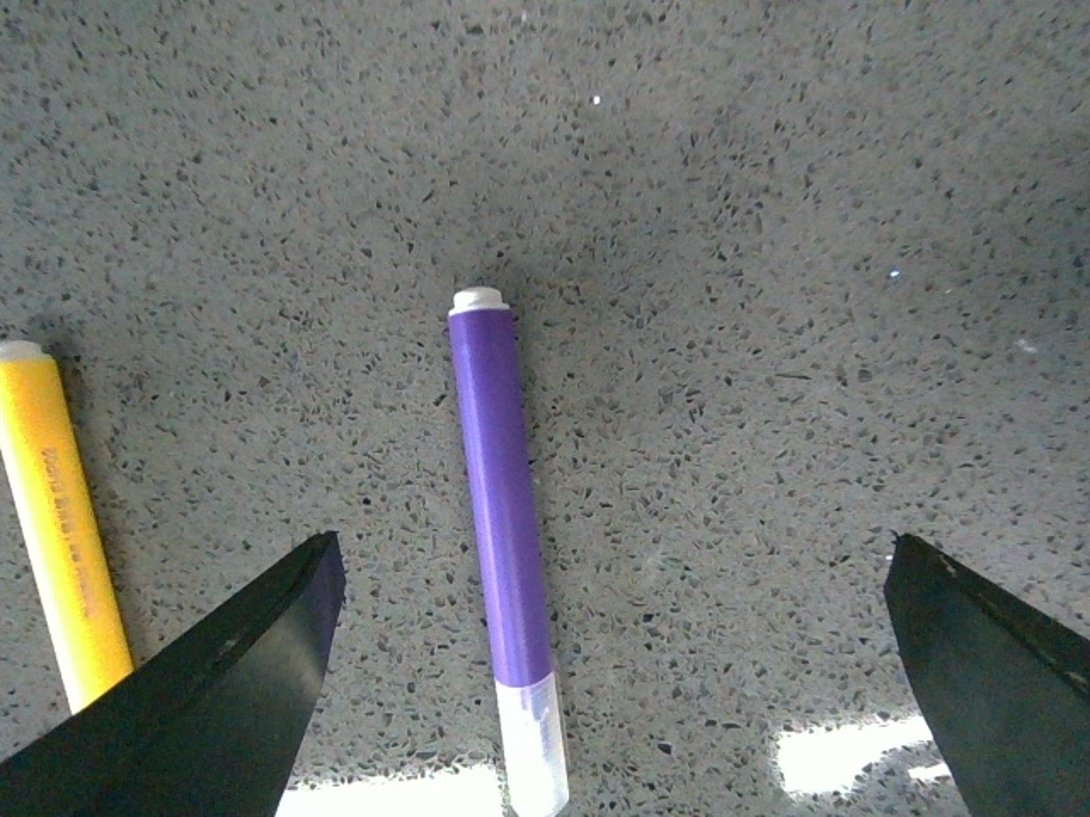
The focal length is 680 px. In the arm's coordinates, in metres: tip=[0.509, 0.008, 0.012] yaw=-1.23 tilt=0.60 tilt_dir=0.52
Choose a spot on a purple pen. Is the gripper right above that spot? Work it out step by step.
Purple pen: pixel (501, 537)
Spot straight below the gripper: (609, 521)
Offset right in the image ≈ -0.026 m
Offset up in the image ≈ -0.004 m
Image right, in the arm's axes = (cos(yaw), sin(yaw)) = (cos(-1.23), sin(-1.23)) = (0.334, -0.942)
Image up, in the arm's axes = (-sin(yaw), cos(yaw)) = (0.942, 0.334)
Move = offset right × image right + offset up × image up = -0.026 × (0.334, -0.942) + (-0.004) × (0.942, 0.334) = (-0.012, 0.023) m
New position = tip + move = (0.509, 0.008) + (-0.012, 0.023) = (0.497, 0.031) m
Length of the move = √((-0.012)² + 0.023²) = 0.026 m
Lined up (within 0.02 m)? 0.026 ≥ 0.02, so no
